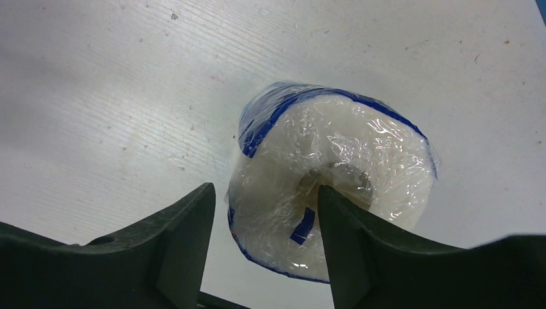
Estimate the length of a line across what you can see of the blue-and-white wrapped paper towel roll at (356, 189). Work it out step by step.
True size ≈ 10.0 cm
Endpoints: (234, 168), (426, 202)
Apparent size = √((426 − 234)² + (202 − 168)²) = 195 px
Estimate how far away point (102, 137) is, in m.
0.23
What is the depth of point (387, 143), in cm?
13.2
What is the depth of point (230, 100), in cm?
23.3
